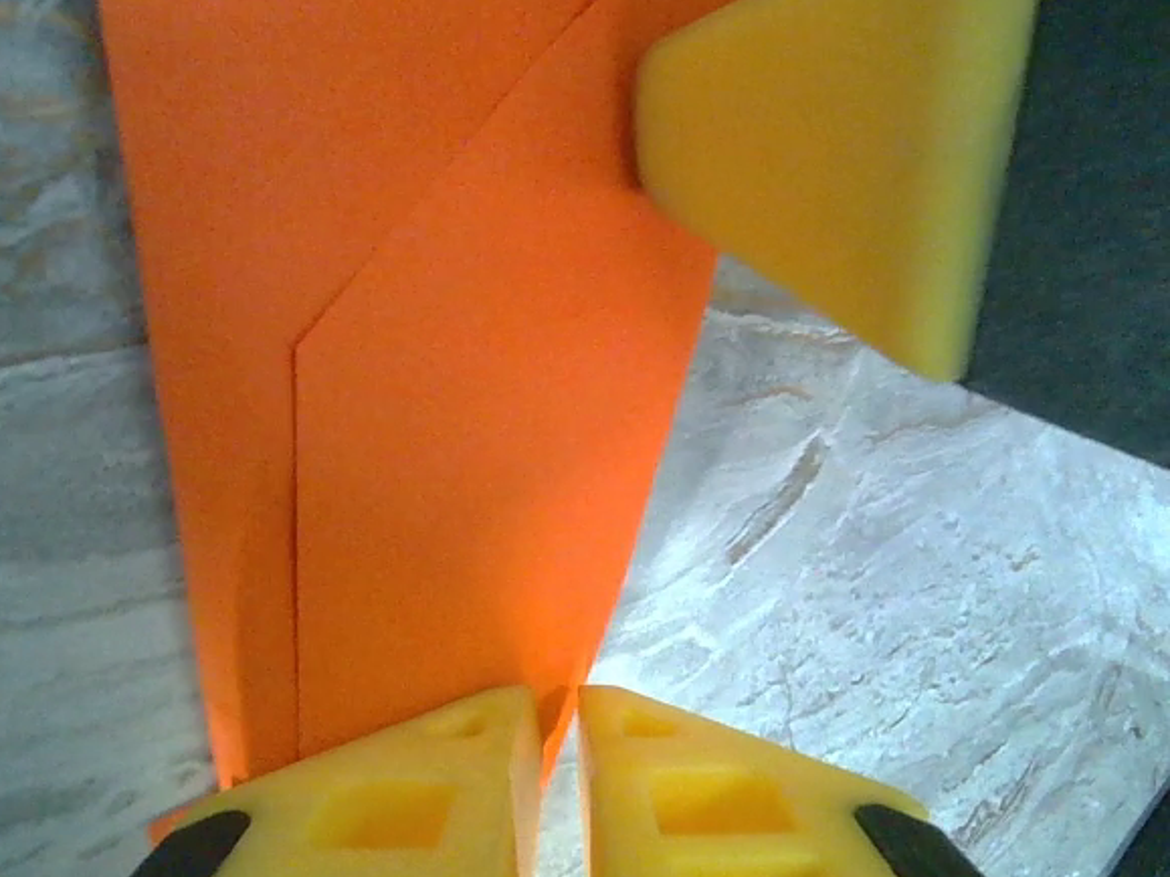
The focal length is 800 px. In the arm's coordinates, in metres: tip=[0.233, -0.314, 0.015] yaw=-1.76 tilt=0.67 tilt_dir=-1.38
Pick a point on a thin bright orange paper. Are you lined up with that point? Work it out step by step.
Thin bright orange paper: at (423, 304)
Going straight down, the gripper lands at: (542, 728)
Gap right in the image ≈ -0.015 m
Gap up in the image ≈ 0.050 m
Image right, in the arm's axes = (cos(yaw), sin(yaw)) = (cos(-1.76), sin(-1.76)) = (-0.188, -0.982)
Image up, in the arm's axes = (-sin(yaw), cos(yaw)) = (0.982, -0.188)
Move = gap right · image right + gap up · image up = -0.015 · (-0.188, -0.982) + 0.050 · (0.982, -0.188) = (0.052, 0.005) m
Goal = tip + move = (0.233, -0.314) + (0.052, 0.005) = (0.285, -0.309) m
Distance to move = √(0.052² + 0.005²) = 0.052 m
Lined up (within 0.02 m)? 0.052 ≥ 0.02, so no
